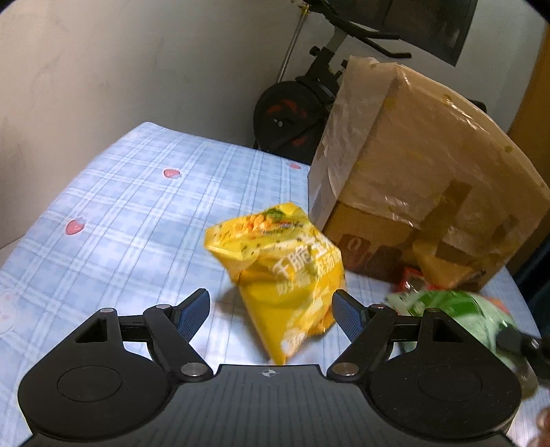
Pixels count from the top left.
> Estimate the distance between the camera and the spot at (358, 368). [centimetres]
About 6.0 centimeters from the camera.
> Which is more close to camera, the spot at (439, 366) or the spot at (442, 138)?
The spot at (439, 366) is closer.
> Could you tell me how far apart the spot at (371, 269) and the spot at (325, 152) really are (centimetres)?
It's about 15.7 centimeters.
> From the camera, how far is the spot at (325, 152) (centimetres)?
The depth is 31.5 centimeters.
